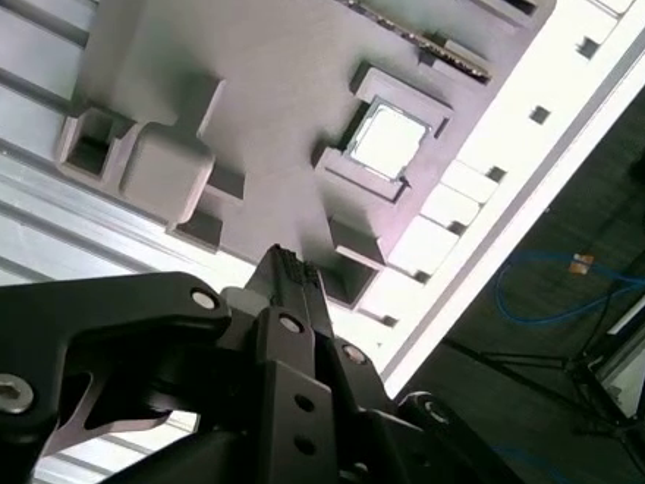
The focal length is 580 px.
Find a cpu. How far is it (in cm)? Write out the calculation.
Pixel: (387, 140)
Edges: (369, 167), (403, 111)
Apparent size = sqrt((403 - 369)**2 + (167 - 111)**2) = 66 px
True size ~ 3.5 cm
Distance from the camera = focal length * true size / apparent size = 580 * 3.5 / 66 = 30.8 cm
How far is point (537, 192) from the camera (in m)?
0.360
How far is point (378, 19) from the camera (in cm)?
29.3
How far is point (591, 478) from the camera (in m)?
1.647
